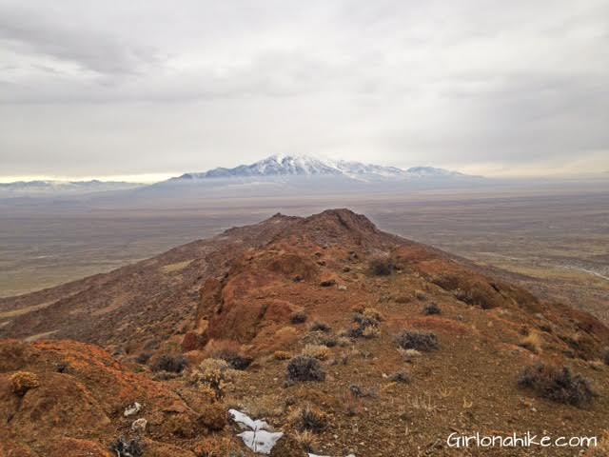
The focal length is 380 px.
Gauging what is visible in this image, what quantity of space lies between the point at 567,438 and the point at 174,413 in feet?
22.0

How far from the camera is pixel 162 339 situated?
18.7 meters

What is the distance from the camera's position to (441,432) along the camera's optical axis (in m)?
6.50

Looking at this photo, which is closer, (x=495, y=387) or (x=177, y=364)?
(x=495, y=387)

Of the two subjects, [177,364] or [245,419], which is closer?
[245,419]

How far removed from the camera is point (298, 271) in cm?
1892

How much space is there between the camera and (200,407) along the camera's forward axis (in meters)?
6.18

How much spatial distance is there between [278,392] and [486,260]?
211 ft

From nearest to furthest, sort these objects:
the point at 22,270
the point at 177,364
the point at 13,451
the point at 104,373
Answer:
1. the point at 13,451
2. the point at 104,373
3. the point at 177,364
4. the point at 22,270

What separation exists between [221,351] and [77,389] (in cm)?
493

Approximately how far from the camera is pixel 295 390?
308 inches

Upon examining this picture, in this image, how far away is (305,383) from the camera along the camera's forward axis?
8273 millimetres

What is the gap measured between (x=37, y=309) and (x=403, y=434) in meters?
40.7

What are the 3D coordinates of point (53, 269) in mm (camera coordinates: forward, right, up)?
(76312, -50498, -8336)

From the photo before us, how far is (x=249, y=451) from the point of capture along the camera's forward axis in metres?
5.47

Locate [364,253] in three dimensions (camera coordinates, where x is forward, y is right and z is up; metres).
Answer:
(25.34, 4.04, -1.69)

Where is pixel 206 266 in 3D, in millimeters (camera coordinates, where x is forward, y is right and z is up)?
(40219, -10353, -3990)

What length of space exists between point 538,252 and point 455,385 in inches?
2954

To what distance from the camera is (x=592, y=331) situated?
1825 cm

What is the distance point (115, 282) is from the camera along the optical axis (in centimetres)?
4312

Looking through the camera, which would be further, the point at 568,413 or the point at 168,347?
the point at 168,347

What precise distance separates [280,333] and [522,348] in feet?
23.3

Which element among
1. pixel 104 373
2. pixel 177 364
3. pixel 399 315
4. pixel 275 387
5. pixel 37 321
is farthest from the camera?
pixel 37 321
